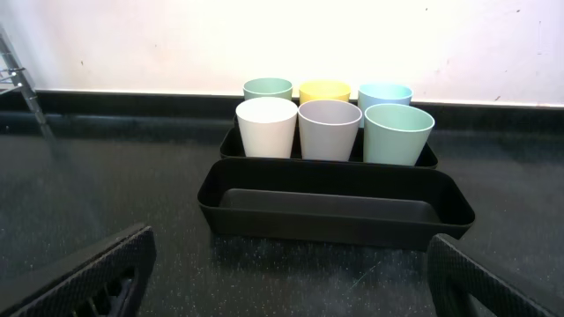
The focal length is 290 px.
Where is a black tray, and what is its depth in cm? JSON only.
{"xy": [331, 202], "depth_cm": 35.1}
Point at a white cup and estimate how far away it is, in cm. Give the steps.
Position in the image: (267, 114)
Opposite edges: (239, 126), (294, 128)
Span in the image = sqrt((294 - 239)**2 + (128 - 126)**2) = 55 px
Actual span ~ 7.4 cm
Depth = focal length * actual span / span in the image = 290 * 7.4 / 55 = 39.0 cm
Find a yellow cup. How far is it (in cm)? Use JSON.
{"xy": [320, 86], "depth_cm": 50.8}
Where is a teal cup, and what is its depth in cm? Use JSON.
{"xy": [386, 131], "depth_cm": 34.3}
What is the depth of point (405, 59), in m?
0.524
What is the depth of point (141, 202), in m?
0.356
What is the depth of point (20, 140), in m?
0.503
